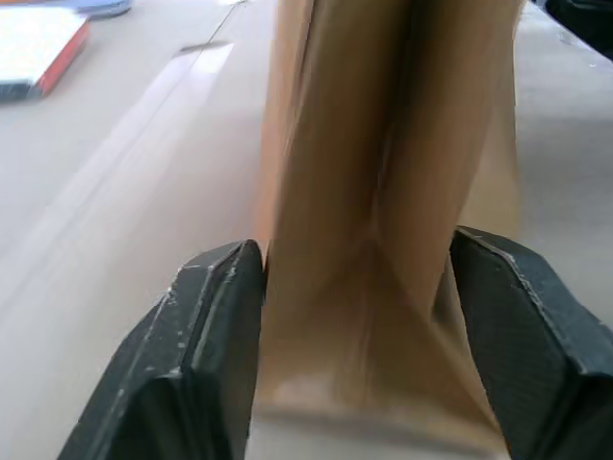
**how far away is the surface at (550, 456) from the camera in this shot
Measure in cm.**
6.4cm

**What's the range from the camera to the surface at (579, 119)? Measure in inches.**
10.8in

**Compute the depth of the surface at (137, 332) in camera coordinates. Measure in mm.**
63mm

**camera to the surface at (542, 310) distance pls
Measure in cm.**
6.3cm

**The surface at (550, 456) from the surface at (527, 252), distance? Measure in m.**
0.034m

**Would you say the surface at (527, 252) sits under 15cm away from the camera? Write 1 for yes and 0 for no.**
1

